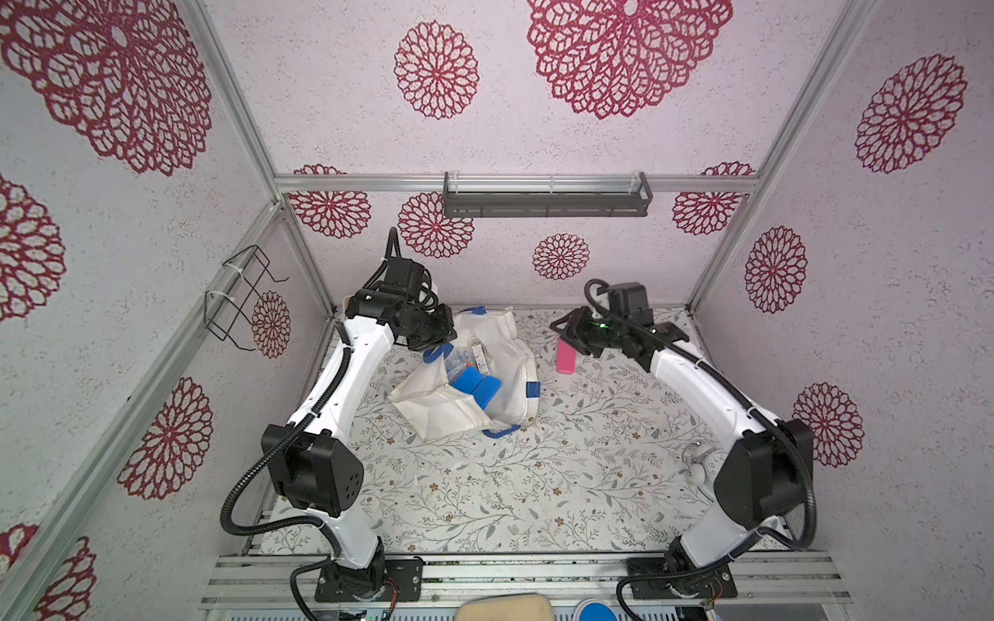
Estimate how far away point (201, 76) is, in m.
0.737
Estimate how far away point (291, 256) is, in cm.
107.6
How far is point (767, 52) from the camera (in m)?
0.760
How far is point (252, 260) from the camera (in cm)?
84.4
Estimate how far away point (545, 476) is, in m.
0.894
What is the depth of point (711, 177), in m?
0.954
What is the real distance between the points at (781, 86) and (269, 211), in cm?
117.6
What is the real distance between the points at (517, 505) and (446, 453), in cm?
20.7
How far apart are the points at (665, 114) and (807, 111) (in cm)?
28.6
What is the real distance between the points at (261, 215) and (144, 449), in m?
0.568
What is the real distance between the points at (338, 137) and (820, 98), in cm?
103.0
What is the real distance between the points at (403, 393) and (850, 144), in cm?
103.4
